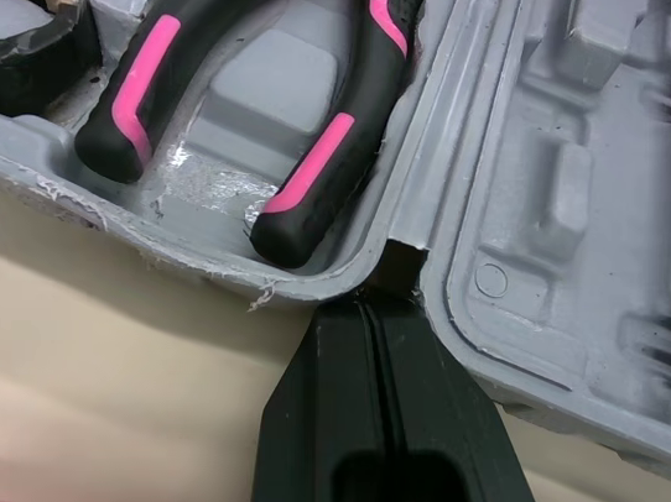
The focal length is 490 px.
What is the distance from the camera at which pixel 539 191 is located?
0.110 metres

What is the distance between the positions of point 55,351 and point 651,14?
177 millimetres

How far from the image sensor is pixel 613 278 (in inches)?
4.16

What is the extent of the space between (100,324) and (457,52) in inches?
3.89

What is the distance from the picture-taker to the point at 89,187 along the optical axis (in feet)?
0.304

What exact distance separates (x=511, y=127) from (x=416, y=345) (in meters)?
0.067

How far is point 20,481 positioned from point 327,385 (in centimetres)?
6.0

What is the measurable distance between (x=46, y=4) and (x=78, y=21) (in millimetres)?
17

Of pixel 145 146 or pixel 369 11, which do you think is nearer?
pixel 145 146

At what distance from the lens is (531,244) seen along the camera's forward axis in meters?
0.104

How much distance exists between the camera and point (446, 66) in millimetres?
114

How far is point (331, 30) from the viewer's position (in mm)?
124

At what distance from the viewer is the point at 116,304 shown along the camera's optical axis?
3.77 inches

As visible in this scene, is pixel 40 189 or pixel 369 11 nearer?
pixel 40 189

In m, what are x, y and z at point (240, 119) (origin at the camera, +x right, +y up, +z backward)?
(-0.021, 0.028, -0.106)

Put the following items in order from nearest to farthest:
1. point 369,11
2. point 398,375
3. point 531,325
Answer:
1. point 398,375
2. point 531,325
3. point 369,11

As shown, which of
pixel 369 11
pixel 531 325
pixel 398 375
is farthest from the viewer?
pixel 369 11

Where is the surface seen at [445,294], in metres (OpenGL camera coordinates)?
(0.019, -0.008, -0.086)

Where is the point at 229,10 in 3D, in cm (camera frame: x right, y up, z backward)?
(-2.4, 5.3, -10.8)

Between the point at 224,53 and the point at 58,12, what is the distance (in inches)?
1.35

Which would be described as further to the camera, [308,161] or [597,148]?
[597,148]

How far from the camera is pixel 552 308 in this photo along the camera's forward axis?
101 mm

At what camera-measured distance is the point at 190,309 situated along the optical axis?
97 mm
